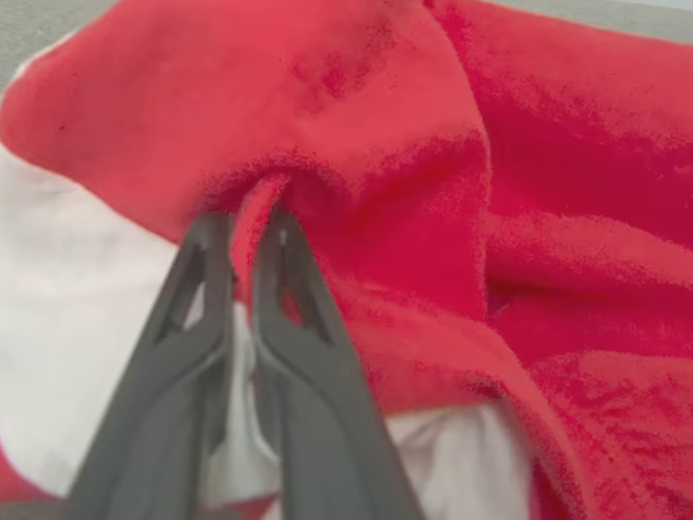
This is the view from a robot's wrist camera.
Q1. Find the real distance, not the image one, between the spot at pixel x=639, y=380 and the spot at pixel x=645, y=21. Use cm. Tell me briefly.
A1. roughly 23.6 cm

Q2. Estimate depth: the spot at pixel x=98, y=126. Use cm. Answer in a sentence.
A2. It's 11.6 cm away.

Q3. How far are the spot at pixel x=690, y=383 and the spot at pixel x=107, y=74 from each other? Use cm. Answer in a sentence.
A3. My estimate is 11.3 cm.

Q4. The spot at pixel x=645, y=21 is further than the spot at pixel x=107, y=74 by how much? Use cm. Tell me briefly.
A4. 20.4 cm, approximately.

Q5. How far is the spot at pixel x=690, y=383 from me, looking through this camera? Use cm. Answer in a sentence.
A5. It's roughly 13.4 cm from the lens.

